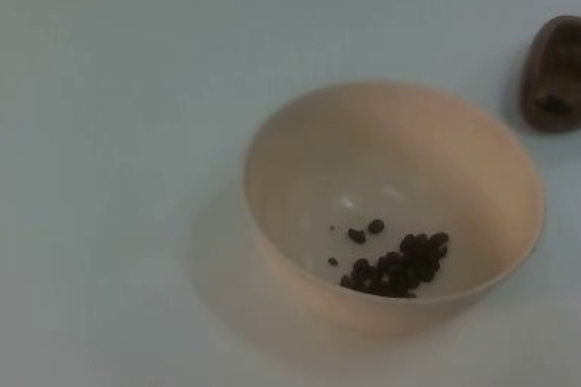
Input: For a two-finger grasp, how wide is the bowl at (410, 156)? Tell me briefly.
Output: Around 14.2 centimetres, I'd say.
